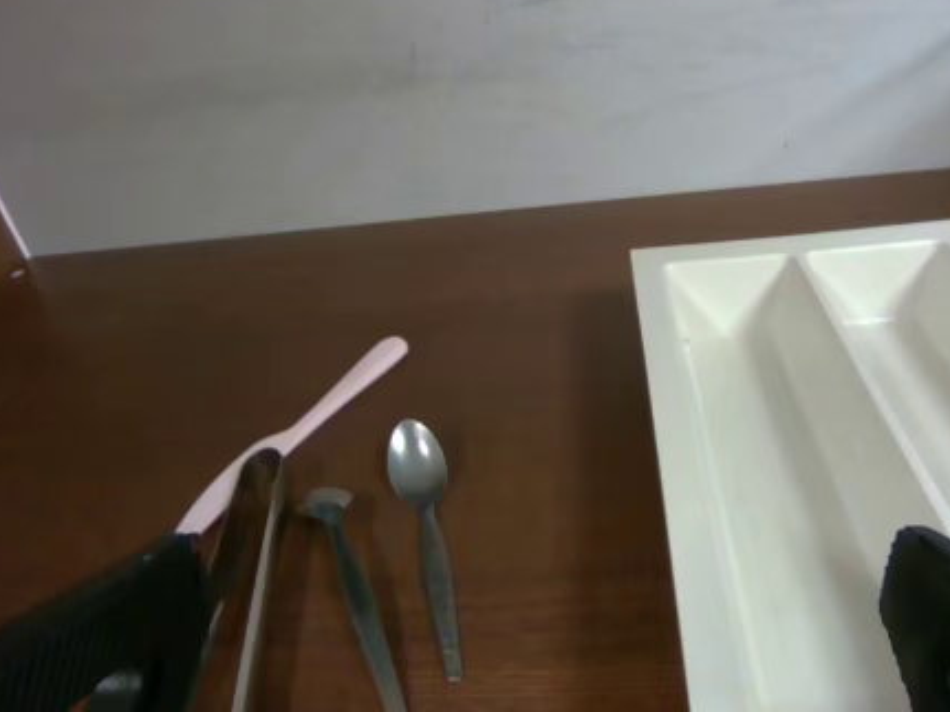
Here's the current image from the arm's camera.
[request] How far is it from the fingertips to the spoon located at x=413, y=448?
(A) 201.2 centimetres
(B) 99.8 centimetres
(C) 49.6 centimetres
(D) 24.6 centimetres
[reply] (D) 24.6 centimetres
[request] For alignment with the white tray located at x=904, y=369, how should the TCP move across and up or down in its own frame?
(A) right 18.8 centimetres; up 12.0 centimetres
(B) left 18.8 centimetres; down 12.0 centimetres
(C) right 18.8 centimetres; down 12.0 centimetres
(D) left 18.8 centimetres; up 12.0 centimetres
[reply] (C) right 18.8 centimetres; down 12.0 centimetres
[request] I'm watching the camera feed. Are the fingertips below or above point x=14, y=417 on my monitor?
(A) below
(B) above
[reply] (A) below
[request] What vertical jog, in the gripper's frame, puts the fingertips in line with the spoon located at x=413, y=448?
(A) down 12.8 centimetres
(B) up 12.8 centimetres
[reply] (A) down 12.8 centimetres
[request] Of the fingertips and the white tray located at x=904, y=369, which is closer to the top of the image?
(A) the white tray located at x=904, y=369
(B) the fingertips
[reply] (A) the white tray located at x=904, y=369
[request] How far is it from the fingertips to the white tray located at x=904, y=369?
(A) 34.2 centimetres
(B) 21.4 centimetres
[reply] (A) 34.2 centimetres
